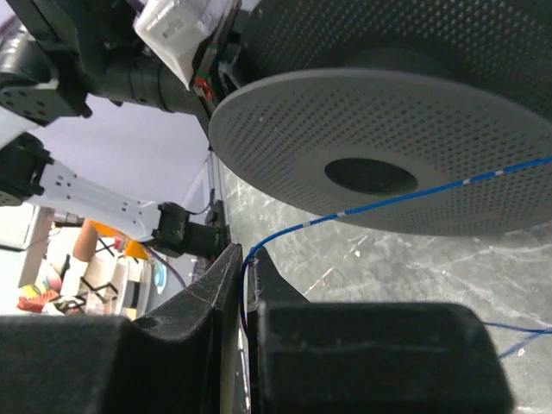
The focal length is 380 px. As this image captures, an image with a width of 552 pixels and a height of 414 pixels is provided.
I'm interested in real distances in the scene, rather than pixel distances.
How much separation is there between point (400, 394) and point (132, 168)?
0.98 m

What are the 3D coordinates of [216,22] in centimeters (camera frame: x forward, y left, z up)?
(21.8, 3.6, 10.9)

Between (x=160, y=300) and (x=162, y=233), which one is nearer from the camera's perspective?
(x=162, y=233)

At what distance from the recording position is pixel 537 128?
145mm

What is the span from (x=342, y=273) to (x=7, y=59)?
368 millimetres

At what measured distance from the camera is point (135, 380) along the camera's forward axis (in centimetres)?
3.7

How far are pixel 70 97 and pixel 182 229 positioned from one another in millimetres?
398

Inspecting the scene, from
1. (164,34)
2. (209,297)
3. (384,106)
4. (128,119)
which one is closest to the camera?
(209,297)

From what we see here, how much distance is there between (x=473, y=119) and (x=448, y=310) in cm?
13.7

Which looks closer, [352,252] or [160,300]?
[352,252]

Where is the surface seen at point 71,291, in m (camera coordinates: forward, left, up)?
(2.818, 1.586, -0.657)

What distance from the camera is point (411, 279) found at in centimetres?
34.2

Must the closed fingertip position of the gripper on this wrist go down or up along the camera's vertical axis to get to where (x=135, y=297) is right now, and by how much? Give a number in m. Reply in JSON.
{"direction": "down", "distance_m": 0.249}

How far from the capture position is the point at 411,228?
0.936ft

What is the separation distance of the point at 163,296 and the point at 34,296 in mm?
2468

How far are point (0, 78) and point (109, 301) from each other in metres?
2.94

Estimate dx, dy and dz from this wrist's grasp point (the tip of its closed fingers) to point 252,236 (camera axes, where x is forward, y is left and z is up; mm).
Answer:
(482, 29, -32)

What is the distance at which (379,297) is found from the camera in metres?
0.37

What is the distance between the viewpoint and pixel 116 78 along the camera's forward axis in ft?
0.90

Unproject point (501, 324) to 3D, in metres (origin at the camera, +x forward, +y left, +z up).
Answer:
(0.269, -0.159, -0.083)

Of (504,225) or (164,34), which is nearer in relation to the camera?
(164,34)

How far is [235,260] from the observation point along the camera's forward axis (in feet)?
0.39

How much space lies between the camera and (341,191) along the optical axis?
25.2cm

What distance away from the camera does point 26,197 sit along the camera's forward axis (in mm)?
481

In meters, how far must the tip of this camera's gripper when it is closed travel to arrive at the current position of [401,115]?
0.09

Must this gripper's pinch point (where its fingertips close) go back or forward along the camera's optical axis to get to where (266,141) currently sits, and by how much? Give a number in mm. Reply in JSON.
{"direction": "forward", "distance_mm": 59}

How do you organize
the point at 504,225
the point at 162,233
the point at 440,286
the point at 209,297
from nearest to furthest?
1. the point at 209,297
2. the point at 504,225
3. the point at 440,286
4. the point at 162,233
